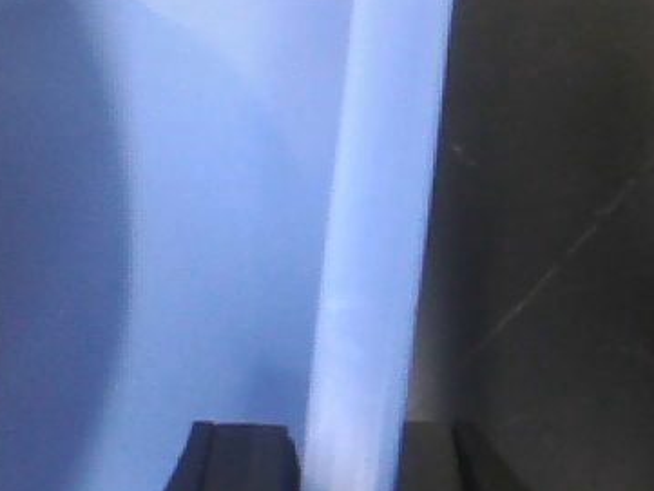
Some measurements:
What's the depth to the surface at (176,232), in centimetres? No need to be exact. About 20 centimetres
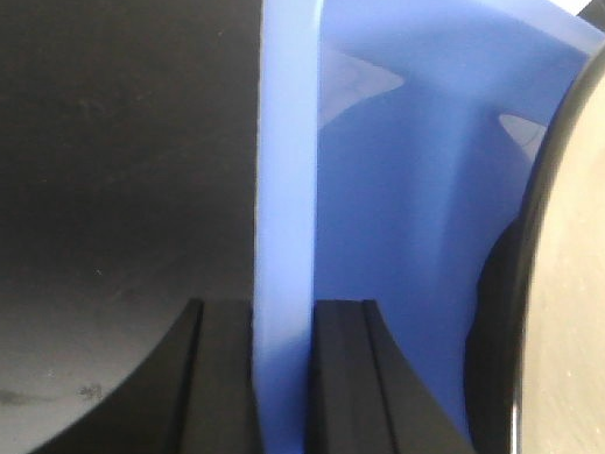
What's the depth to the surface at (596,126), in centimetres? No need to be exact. About 15 centimetres
